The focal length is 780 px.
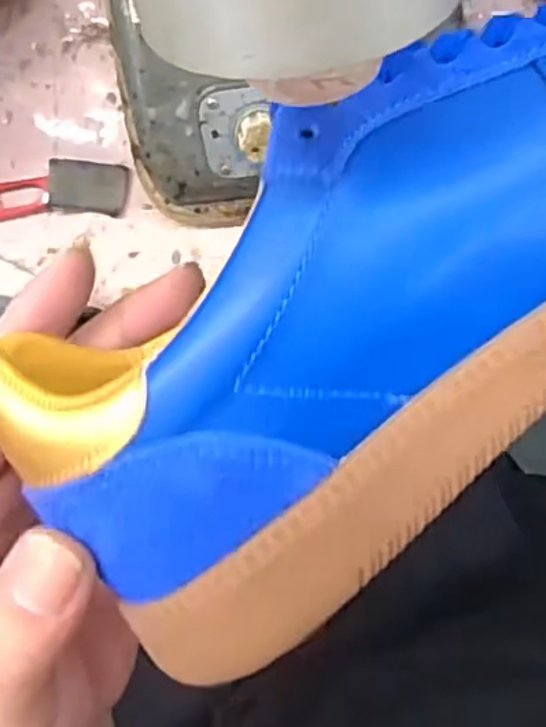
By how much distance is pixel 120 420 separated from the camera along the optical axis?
0.17 m

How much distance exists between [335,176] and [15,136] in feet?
1.12

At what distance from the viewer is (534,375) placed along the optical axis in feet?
0.57

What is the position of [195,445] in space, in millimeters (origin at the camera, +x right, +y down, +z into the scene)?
(-15, 16, 167)

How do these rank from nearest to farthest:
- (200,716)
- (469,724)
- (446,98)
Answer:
(446,98)
(469,724)
(200,716)

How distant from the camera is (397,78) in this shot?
0.543 ft

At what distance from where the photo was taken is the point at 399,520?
178mm

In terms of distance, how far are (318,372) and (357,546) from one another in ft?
0.13

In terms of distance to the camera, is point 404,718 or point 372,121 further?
point 404,718

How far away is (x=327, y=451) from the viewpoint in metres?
0.17

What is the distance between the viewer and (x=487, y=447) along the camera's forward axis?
0.18m

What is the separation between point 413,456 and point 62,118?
0.35 metres

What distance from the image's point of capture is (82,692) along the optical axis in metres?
0.23

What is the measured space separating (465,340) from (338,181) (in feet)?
0.15

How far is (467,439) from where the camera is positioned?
177 mm

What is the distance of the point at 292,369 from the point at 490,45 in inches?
3.38

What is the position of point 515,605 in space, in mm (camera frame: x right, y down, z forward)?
(115, 111, 390)

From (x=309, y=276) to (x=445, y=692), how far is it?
28.2cm

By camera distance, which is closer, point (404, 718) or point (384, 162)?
point (384, 162)

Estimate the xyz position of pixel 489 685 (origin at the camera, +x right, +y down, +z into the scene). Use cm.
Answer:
(9.7, 13.9, 37.4)

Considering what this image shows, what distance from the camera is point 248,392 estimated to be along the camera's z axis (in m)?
0.17

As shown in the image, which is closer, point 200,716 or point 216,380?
point 216,380

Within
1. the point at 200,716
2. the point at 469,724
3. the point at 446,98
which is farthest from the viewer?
the point at 200,716
